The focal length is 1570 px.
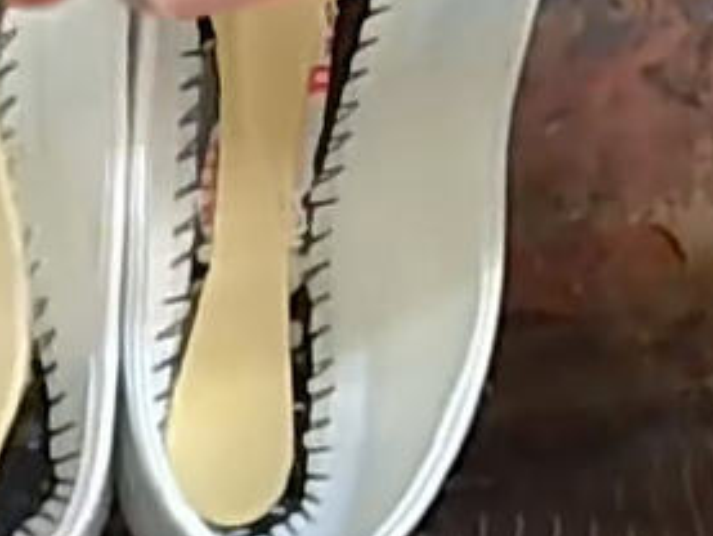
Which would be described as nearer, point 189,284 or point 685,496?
point 189,284

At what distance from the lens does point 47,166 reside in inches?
13.22

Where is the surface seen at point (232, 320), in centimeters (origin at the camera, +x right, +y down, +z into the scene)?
(-2.7, 1.2, 34.6)

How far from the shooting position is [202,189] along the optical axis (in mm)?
346

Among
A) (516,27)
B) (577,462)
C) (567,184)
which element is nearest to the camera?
(516,27)

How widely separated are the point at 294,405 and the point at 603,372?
8.4cm

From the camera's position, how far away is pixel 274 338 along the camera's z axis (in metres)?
0.348

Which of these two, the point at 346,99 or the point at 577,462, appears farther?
the point at 577,462

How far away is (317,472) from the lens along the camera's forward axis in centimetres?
35.3

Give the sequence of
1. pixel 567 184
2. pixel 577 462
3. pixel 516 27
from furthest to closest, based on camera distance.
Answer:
pixel 577 462, pixel 567 184, pixel 516 27

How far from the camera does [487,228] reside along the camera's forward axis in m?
0.327

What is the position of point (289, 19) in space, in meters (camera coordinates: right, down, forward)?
(-0.015, -0.055, 0.347)

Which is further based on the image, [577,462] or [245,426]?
[577,462]

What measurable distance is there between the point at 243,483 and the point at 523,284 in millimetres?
80

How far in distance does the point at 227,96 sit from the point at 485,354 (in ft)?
0.264

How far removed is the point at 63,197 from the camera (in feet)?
1.105

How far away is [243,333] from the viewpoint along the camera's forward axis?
0.347 m

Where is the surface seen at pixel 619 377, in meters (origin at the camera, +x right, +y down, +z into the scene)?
(0.064, 0.027, 0.397)

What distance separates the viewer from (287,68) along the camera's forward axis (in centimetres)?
34.6

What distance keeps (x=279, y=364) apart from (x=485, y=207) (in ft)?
0.194

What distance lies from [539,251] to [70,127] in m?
0.111

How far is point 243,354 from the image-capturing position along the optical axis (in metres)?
0.347
